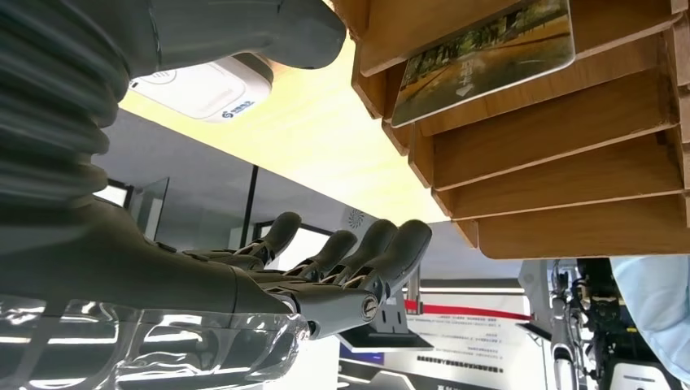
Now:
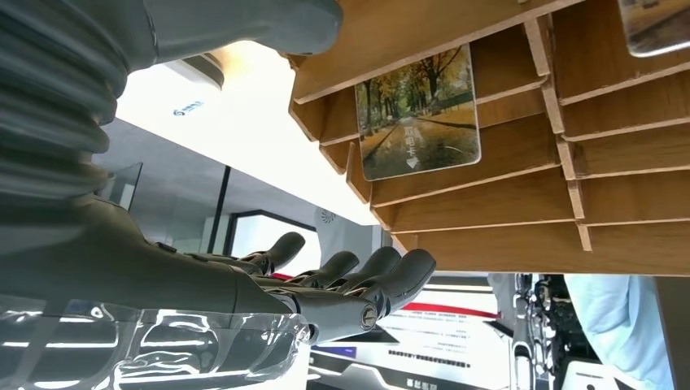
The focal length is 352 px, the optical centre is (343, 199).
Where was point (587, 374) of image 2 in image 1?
[635, 377]
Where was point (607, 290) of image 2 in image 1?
[663, 285]
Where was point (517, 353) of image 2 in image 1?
[557, 356]
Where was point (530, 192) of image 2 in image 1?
[622, 165]
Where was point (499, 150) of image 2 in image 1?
[590, 116]
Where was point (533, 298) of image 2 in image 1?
[569, 298]
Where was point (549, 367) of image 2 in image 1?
[590, 371]
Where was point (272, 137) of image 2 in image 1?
[313, 136]
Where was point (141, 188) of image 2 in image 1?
[168, 202]
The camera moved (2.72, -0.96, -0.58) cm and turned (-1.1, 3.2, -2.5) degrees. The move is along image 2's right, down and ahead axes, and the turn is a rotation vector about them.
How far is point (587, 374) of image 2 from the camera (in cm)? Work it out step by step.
In image 1: (635, 377)
Lens distortion: small
With the camera's turn undone = (635, 377) rotated by (1.1, -3.2, 2.5) degrees = (593, 373)
Disparity in x = 593 − 587 = 6 px, too small to triangulate
Depth ≈ 155.0 cm
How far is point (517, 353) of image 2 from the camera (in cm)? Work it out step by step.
In image 1: (557, 356)
Lens distortion: small
With the camera's turn undone = (557, 356) rotated by (1.1, -3.2, 2.5) degrees = (523, 352)
Disparity in x = 523 − 517 = 6 px, too small to triangulate
Depth ≈ 183.3 cm
